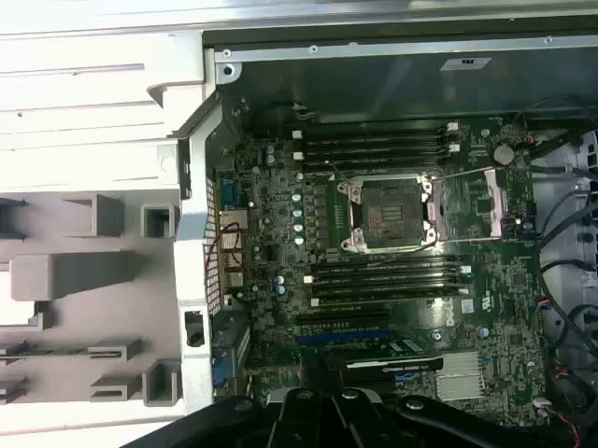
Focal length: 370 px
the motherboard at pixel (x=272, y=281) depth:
35.5 centimeters
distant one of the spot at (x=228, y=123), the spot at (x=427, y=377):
the spot at (x=427, y=377)
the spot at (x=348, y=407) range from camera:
10.3 centimeters
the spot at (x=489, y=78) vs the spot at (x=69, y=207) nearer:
the spot at (x=489, y=78)
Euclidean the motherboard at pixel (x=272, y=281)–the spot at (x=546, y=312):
27.3 centimeters
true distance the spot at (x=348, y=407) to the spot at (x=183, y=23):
40.7 centimeters
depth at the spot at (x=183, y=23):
38.3 centimeters
